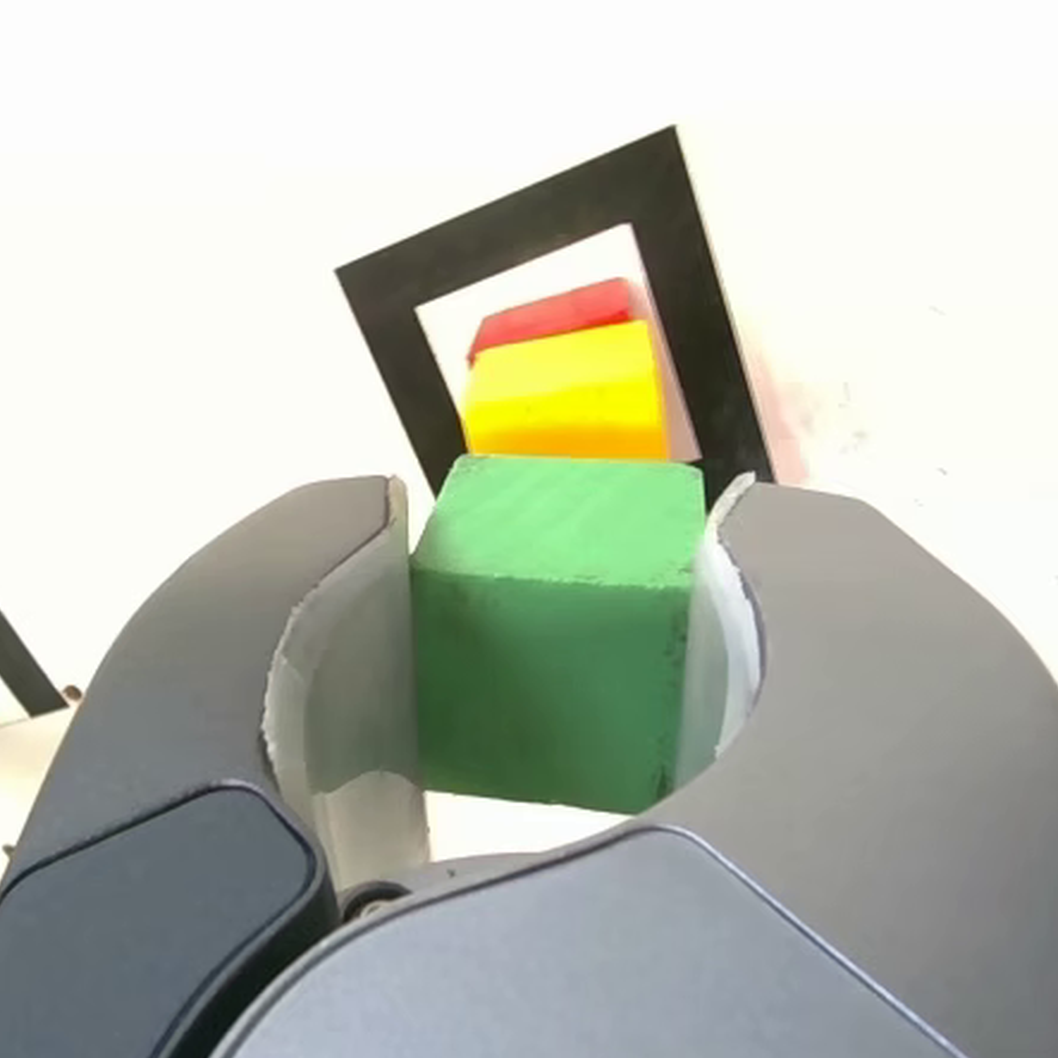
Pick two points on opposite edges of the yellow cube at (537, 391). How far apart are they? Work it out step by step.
Actual size: about 4.0 cm
Edges: (466, 391), (660, 391)
Size in pixels = 660 - 466 = 194 px
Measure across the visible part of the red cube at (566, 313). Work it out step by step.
Actual size: about 4.4 cm
Edges: (474, 339), (636, 295)
Size in pixels = sqrt((636 - 474)^2 + (339 - 295)^2) = 168 px
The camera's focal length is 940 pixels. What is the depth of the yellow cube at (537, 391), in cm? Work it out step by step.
Depth = focal length * actual size / size in pixels = 940 * 4.0 / 194 = 19.4 cm
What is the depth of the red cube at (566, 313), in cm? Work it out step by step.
Depth = focal length * actual size / size in pixels = 940 * 4.4 / 168 = 24.6 cm
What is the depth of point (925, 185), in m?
0.23
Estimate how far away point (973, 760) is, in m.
0.07
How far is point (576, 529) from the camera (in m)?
0.12
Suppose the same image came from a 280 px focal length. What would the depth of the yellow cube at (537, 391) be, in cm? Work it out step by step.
Depth = focal length * actual size / size in pixels = 280 * 4.0 / 194 = 5.8 cm
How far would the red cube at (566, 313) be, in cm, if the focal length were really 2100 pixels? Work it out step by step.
Depth = focal length * actual size / size in pixels = 2100 * 4.4 / 168 = 55.0 cm
